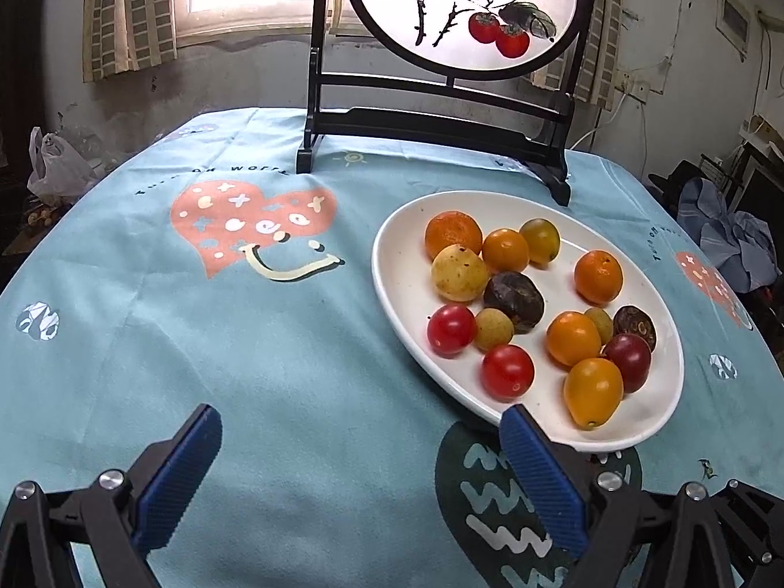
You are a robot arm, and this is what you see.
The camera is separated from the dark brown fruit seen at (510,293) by 0.216 metres.
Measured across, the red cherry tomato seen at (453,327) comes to 0.030 metres.
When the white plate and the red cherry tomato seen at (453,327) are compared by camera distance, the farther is the white plate.
